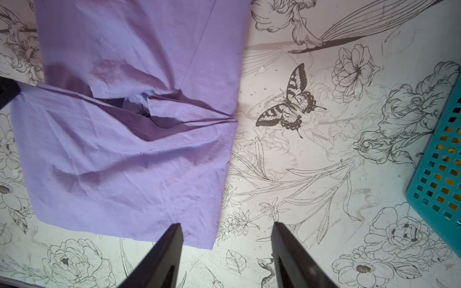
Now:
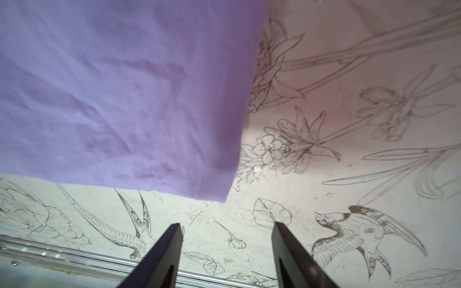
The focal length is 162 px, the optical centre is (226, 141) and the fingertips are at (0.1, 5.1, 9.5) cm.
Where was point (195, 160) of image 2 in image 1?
[201, 229]
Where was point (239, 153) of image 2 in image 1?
[218, 225]
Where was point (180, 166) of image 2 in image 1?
[194, 232]
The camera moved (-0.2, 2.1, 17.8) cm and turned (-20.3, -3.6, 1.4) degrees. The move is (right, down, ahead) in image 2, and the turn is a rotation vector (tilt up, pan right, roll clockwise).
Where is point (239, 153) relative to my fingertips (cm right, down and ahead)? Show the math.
Match in image 1: (218, 225)
Lens distortion: small
Corrected for the turn = (218, 225) rotated by (20.3, 3.6, -1.4) degrees = (230, 161)
Parallax in x = 230 - 239 = -9 px, too small to triangulate
Depth by eye ≈ 11.2 cm
Right of the camera = (x - centre x) · depth / focal length = (239 - 226) · 11.2 / 162 = 0.9 cm
Down from the camera = (y - centre y) · depth / focal length = (153 - 141) · 11.2 / 162 = 0.8 cm
Offset = (right, down, depth) - fingertips = (0.9, 0.8, 11.2) - (0.1, 5.1, 9.5) = (0.8, -4.3, 1.7) cm
Would closing now pinch that exact spot? no
